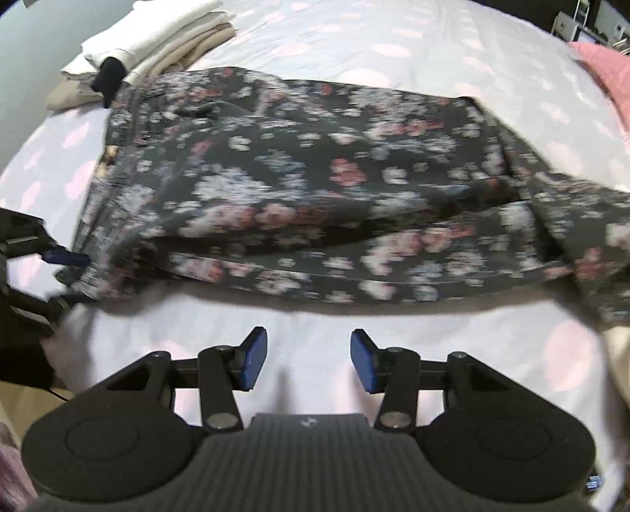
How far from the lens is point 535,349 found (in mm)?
176

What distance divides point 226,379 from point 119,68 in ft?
1.57

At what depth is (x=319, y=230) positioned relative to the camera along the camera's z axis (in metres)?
0.21

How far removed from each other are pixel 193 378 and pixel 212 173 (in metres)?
0.18

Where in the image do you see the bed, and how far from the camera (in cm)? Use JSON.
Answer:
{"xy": [394, 338], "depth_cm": 19.7}

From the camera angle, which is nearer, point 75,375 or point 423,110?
point 75,375

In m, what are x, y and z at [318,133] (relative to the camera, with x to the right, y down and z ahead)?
(0.008, -0.118, 0.248)

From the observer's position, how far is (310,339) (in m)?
0.20

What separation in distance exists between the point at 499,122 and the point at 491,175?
4.18 inches

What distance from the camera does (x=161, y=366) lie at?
0.258 feet

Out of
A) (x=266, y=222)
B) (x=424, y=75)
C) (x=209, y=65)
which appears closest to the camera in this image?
(x=266, y=222)

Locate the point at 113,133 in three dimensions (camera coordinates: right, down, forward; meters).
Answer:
(-0.270, -0.182, 0.313)

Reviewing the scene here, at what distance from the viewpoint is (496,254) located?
21.6 centimetres

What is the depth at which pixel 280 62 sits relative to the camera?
38.6 cm

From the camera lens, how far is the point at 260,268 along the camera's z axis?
211mm

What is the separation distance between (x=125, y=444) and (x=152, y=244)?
18.8cm

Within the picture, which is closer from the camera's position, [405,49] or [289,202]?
[289,202]

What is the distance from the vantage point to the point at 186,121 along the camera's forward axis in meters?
0.30
